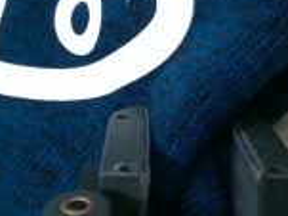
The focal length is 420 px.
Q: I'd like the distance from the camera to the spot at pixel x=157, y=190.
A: I'd estimate 0.084 m.
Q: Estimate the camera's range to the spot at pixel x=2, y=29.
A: It's 0.114 m away.
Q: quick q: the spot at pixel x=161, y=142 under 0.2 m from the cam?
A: Yes.
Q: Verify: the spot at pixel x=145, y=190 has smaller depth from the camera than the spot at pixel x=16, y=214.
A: Yes.
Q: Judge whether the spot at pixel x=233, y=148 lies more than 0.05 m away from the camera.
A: Yes.
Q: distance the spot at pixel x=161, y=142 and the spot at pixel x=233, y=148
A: About 0.015 m apart.
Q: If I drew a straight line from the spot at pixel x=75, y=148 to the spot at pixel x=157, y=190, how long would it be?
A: It's about 0.023 m.
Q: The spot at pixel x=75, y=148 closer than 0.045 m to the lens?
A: No.
